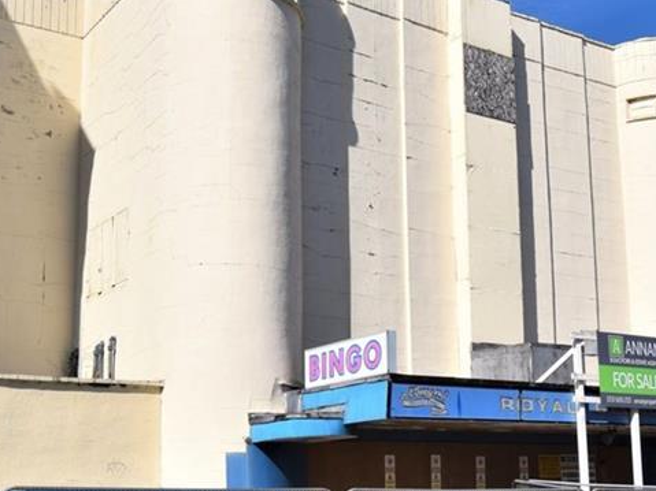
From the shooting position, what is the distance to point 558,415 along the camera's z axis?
18.3 m

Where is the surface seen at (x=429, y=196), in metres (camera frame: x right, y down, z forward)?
(2.30, -1.11, 23.48)

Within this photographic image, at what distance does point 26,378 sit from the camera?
18.1 meters

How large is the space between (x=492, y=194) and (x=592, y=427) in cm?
598

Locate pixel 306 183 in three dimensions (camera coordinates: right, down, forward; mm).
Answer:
(-452, -1270, 21555)

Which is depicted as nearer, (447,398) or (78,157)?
(447,398)

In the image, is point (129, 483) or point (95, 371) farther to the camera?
point (95, 371)

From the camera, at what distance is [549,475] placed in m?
22.8

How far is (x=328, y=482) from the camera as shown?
19.5 metres

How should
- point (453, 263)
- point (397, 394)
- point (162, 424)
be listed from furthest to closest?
point (453, 263), point (162, 424), point (397, 394)

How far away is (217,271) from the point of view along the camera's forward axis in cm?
1899

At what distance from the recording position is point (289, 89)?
20.6m

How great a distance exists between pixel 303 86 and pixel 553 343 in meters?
8.81

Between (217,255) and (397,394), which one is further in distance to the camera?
(217,255)

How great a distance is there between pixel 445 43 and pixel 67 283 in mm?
10568

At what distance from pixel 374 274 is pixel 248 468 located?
5773 millimetres

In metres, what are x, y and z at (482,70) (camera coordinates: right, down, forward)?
(3.68, -4.15, 24.76)

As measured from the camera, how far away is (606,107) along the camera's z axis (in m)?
27.8

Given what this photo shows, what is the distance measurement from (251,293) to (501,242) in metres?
7.34

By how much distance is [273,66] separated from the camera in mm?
20406

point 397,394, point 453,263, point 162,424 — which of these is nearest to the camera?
point 397,394

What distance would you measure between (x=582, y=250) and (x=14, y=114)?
46.6ft

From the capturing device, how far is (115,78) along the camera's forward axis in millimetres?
23332
